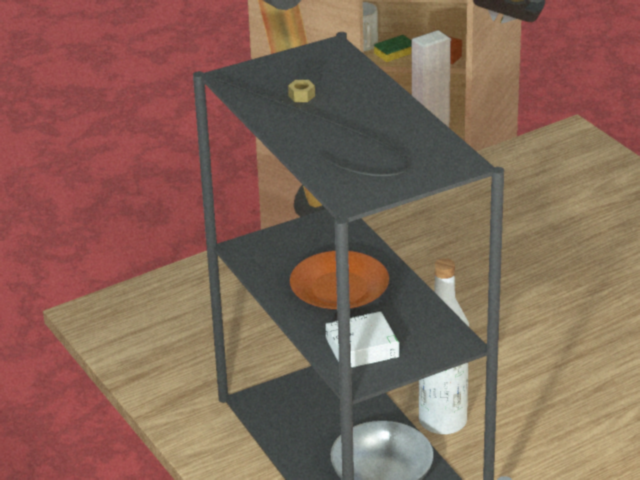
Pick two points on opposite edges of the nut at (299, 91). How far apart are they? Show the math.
Physical span ~ 3.6 cm
Endpoints: (288, 91), (314, 91)
Apparent span = 314 - 288 = 26 px
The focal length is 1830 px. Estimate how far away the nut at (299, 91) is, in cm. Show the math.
Distance = focal length * physical span / apparent span = 1830 * 3.6 / 26 = 253.4 cm
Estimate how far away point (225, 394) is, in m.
2.95
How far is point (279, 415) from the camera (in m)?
2.92
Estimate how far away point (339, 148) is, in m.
2.45
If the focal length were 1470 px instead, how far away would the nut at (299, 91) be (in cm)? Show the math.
Distance = focal length * physical span / apparent span = 1470 * 3.6 / 26 = 203.5 cm
